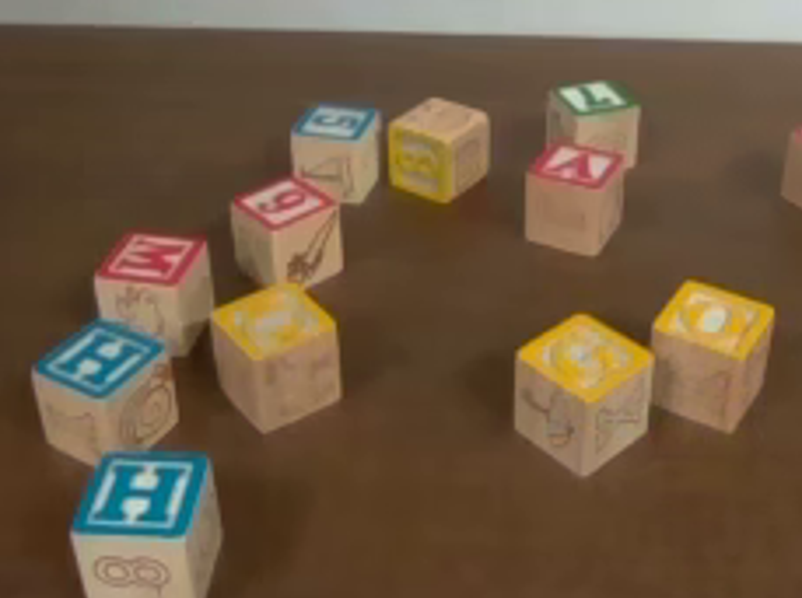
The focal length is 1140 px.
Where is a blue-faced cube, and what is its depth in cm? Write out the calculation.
Pixel: (106, 400)
Edges: (41, 409), (170, 366)
Size in pixels = √((170 − 41)² + (409 − 366)²) = 136 px
Actual size ≈ 4.0 cm
Depth = focal length × actual size / size in pixels = 1140 × 4.0 / 136 = 33.5 cm
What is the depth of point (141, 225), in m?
0.47
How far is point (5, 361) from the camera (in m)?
0.39
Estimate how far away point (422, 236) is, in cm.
45.7
